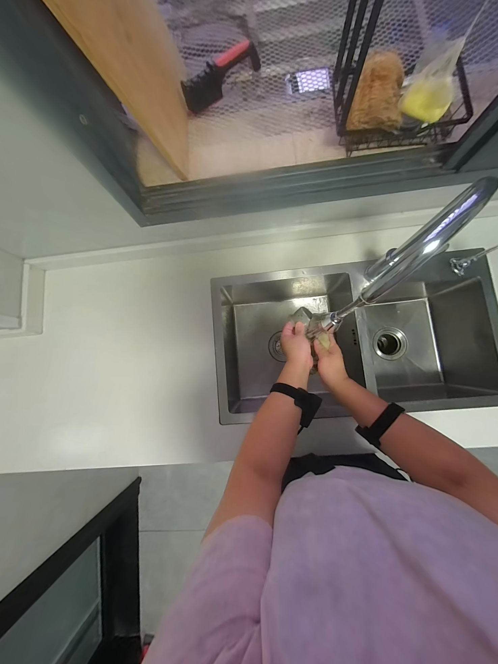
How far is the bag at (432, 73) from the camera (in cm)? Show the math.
Edges: (437, 32), (420, 122)
True size parallel to the image plane ≈ 15.5 cm
Size in the image = √((437 − 420)² + (122 − 32)²) = 92 px
Focal length ≈ 220 px
Distance = focal length × true size ÷ size in the image = 220 × 15.5 ÷ 92 = 37.1 cm
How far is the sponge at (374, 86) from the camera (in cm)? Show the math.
Edges: (374, 51), (374, 129)
True size parallel to the image plane ≈ 15.2 cm
Size in the image = 129 − 51 = 78 px
Distance = focal length × true size ÷ size in the image = 220 × 15.2 ÷ 78 = 42.9 cm
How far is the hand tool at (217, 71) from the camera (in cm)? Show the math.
Edges: (185, 102), (256, 48)
True size parallel to the image plane ≈ 21.7 cm
Size in the image = √((256 − 185)² + (102 − 48)²) = 89 px
Distance = focal length × true size ÷ size in the image = 220 × 21.7 ÷ 89 = 53.6 cm
